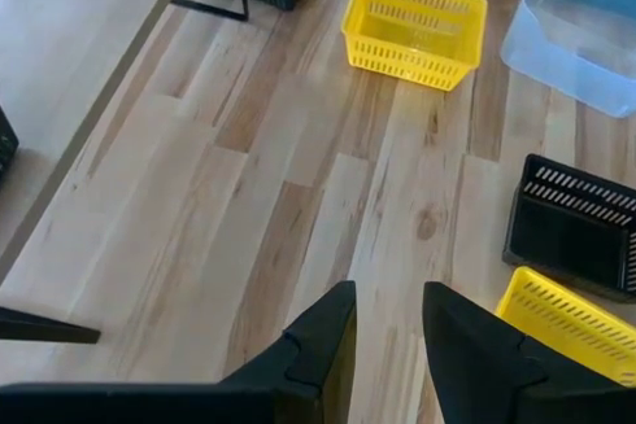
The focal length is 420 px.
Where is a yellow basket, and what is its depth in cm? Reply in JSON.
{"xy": [412, 31], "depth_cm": 53.0}
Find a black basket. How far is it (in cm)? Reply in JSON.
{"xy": [591, 227], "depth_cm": 45.4}
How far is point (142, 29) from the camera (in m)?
0.305
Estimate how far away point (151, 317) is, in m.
0.370
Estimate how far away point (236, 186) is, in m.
0.426
